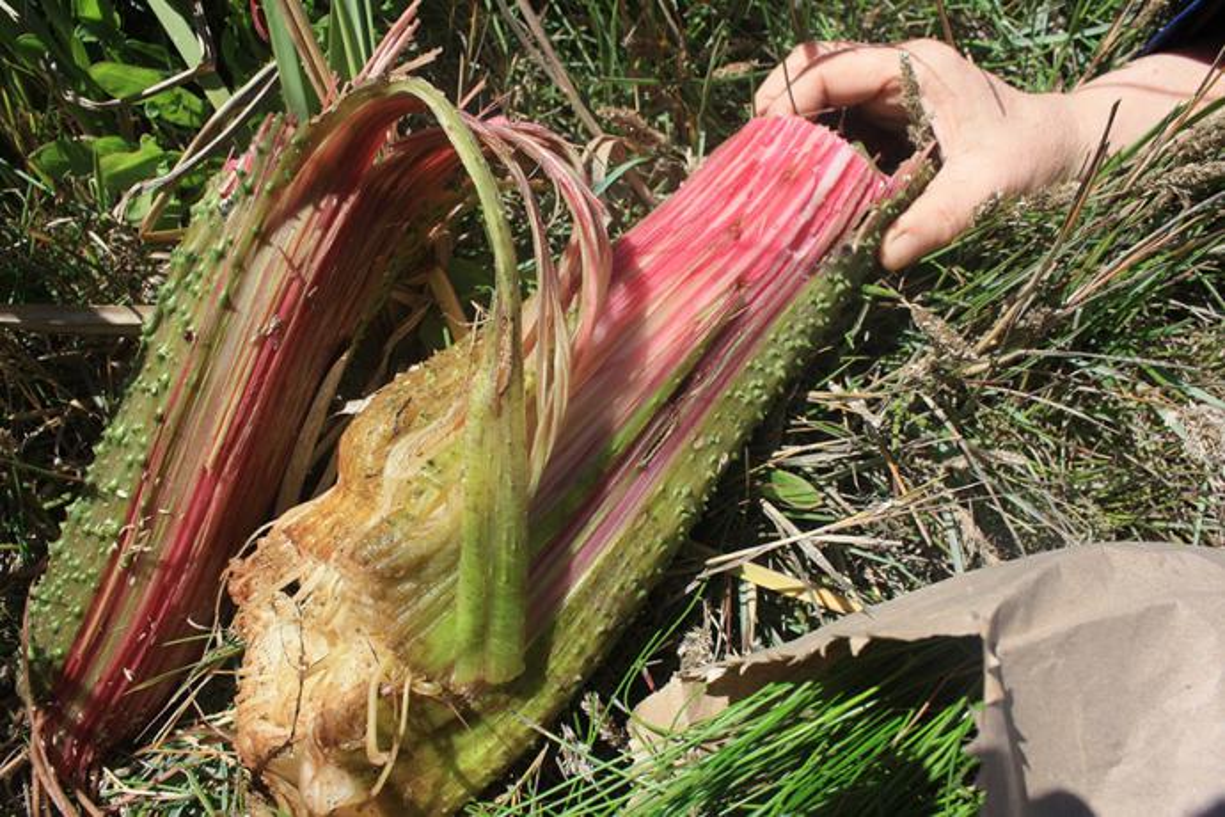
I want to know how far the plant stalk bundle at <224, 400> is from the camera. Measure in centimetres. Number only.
73.7
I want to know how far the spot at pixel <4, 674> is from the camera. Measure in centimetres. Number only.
79.1
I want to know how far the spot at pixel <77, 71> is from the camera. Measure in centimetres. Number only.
81.2
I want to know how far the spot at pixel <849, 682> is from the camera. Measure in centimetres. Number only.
72.1
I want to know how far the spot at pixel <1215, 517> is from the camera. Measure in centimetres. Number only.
80.9
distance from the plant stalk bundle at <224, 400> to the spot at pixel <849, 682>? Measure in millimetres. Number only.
345
